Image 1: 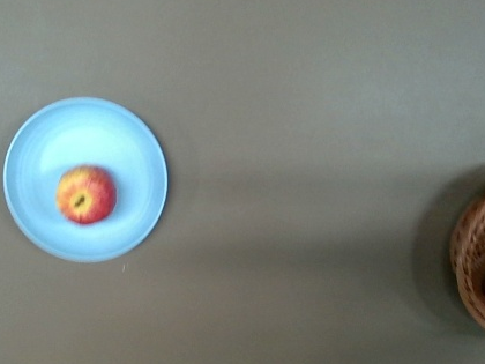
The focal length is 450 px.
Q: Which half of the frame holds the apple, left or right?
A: left
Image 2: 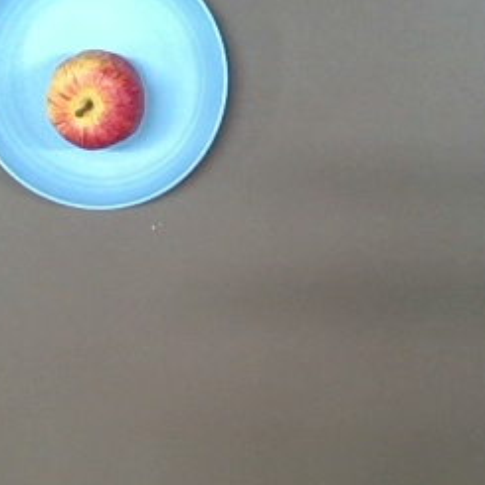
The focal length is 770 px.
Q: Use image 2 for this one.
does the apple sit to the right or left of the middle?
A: left
